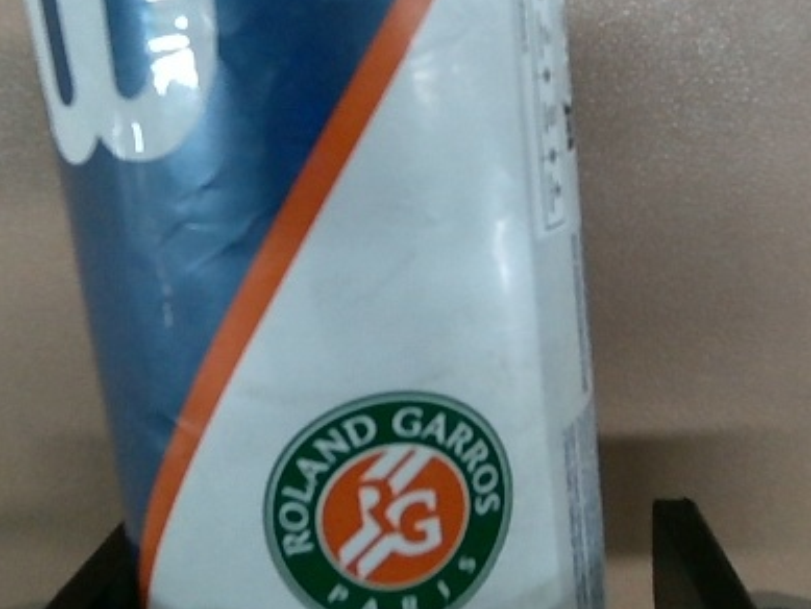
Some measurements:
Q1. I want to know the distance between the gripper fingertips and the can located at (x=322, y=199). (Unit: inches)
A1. Roughly 3.8 inches.

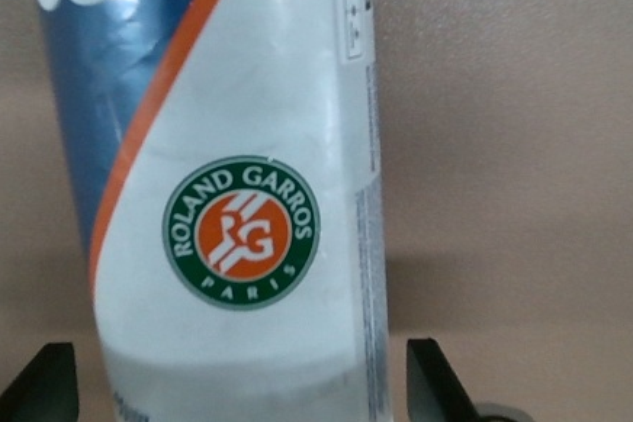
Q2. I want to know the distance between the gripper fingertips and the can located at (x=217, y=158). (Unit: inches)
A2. Roughly 3.3 inches.

